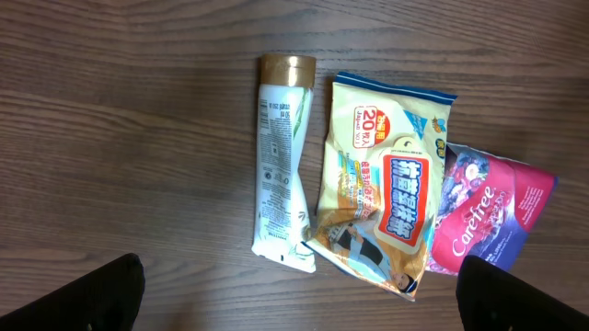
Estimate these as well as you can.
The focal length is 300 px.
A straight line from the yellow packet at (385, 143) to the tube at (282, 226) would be 12.4 centimeters long.
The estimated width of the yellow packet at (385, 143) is 11.1 centimeters.
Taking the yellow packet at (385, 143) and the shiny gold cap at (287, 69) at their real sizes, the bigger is the yellow packet.
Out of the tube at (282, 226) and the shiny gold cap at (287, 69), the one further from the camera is the tube.
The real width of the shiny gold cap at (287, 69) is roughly 2.4 centimeters.
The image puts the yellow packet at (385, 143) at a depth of 27.7 centimeters.
